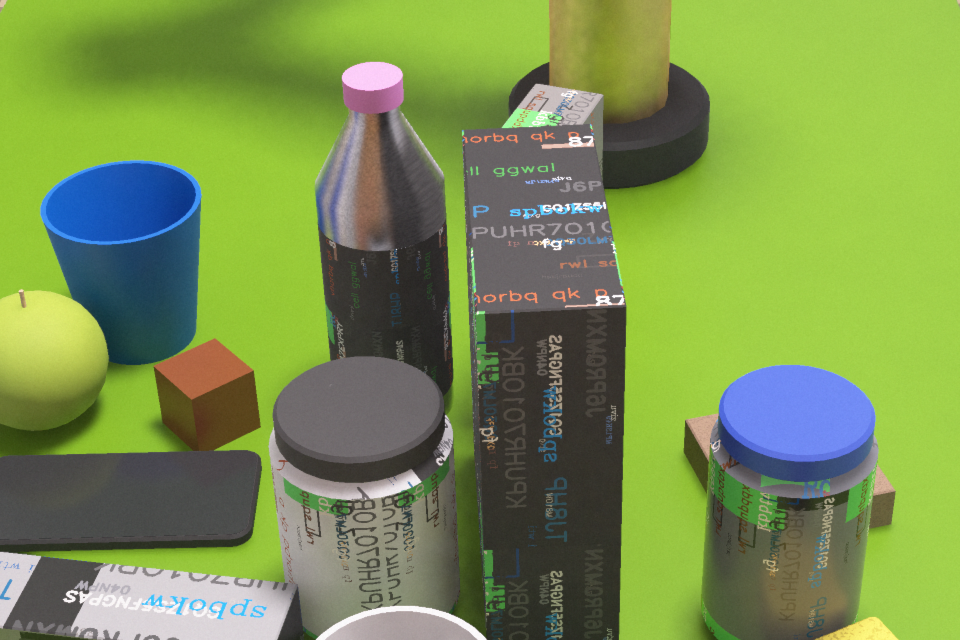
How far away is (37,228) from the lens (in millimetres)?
1187

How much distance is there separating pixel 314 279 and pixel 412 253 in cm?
20.3

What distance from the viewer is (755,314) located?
1.087 metres

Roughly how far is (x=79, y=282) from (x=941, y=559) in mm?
488

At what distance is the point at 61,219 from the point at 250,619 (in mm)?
321

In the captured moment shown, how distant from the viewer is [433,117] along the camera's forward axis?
4.239 feet

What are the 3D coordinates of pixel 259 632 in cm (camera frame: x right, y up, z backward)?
(-9.9, -14.1, -82.9)

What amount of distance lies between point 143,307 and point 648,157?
35.3 centimetres

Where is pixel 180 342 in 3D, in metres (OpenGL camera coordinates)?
(-0.174, -0.013, -1.068)

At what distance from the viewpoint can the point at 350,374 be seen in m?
0.849

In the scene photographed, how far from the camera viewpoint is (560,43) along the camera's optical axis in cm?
119.4

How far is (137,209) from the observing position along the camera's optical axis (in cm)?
108.2

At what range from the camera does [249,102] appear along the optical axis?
4.323ft

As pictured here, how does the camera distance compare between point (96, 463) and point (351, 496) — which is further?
point (96, 463)

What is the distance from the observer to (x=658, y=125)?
3.948ft

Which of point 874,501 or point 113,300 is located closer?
point 874,501

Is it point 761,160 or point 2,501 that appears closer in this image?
point 2,501
